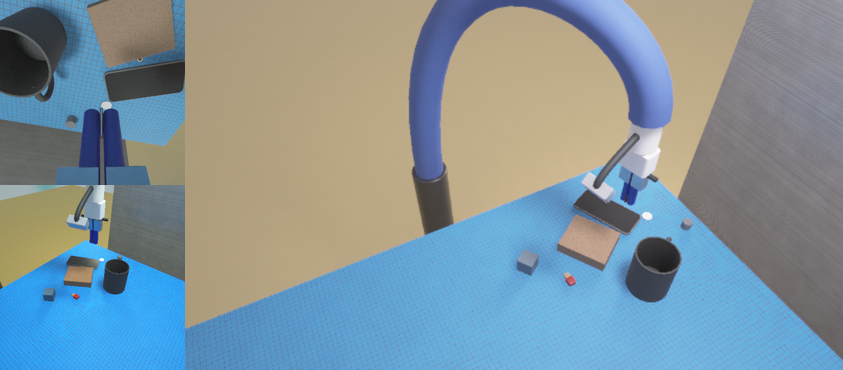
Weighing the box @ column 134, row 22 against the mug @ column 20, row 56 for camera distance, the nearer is the box.
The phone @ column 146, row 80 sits 12.2 inches from the camera.
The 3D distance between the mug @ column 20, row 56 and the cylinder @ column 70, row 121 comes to 6.7 inches.
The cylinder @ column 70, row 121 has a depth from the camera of 14.5 inches.
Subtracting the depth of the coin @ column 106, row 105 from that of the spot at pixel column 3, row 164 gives 9.5 inches.
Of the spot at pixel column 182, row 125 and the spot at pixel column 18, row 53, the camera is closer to the spot at pixel column 18, row 53.
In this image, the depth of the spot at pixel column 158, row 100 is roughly 13.7 inches.
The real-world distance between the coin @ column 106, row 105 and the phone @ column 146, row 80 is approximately 4.0 inches.
